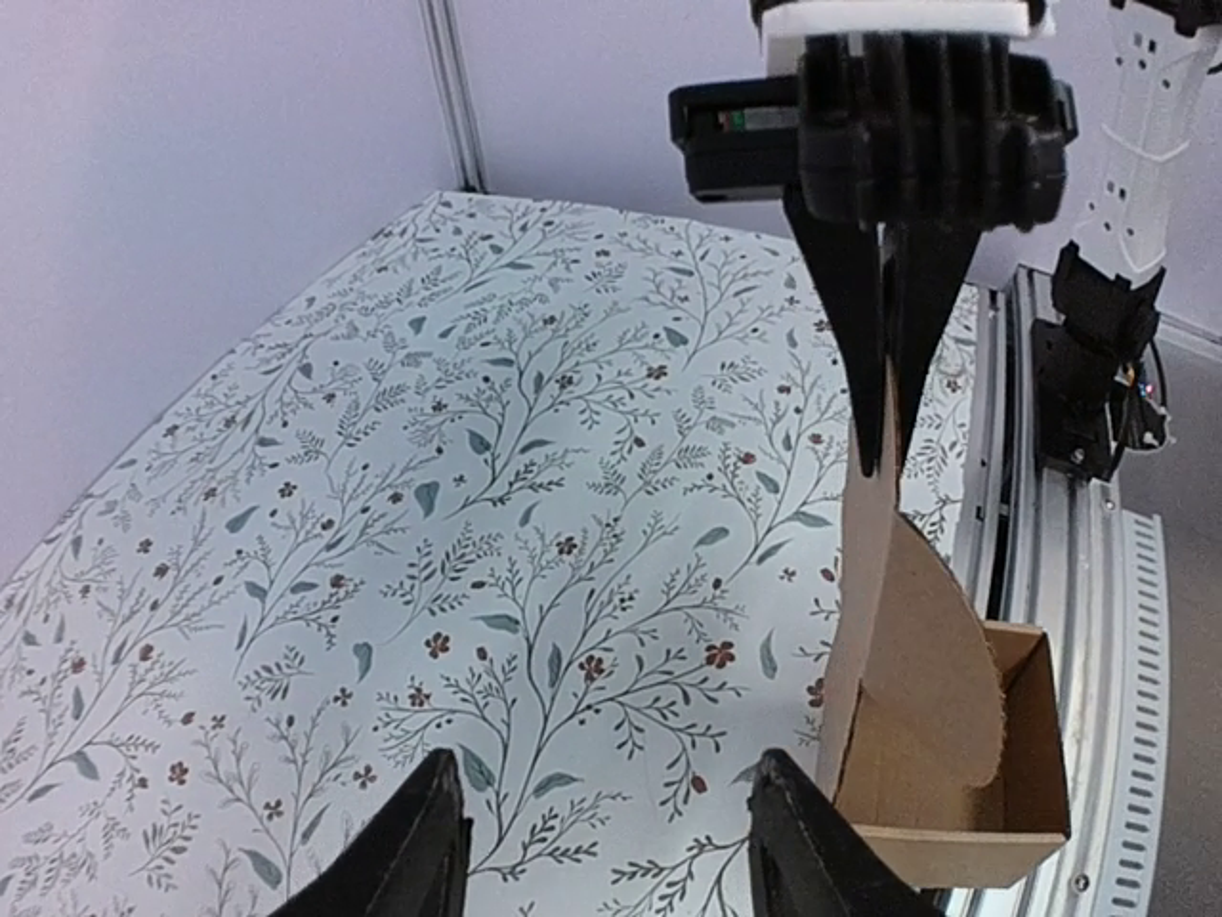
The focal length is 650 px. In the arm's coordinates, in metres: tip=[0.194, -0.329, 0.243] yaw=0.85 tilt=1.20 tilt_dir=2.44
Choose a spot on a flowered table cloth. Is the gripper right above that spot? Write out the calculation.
Flowered table cloth: at (499, 507)
Where the gripper would land: (639, 898)
Gap right in the picture ≈ -0.091 m
Gap up in the picture ≈ 0.255 m
Picture right, in the arm's axes = (cos(yaw), sin(yaw)) = (cos(0.85), sin(0.85)) = (0.660, 0.751)
Picture up, in the arm's axes = (-sin(yaw), cos(yaw)) = (-0.751, 0.660)
Move = gap right * picture right + gap up * picture up = -0.091 * (0.660, 0.751) + 0.255 * (-0.751, 0.660) = (-0.252, 0.100) m
New position = tip + move = (0.194, -0.329) + (-0.252, 0.100) = (-0.058, -0.229) m
Length of the move = sqrt((-0.252)^2 + 0.100^2) = 0.271 m
Lined up (within 0.02 m)? 0.271 >= 0.02, so no
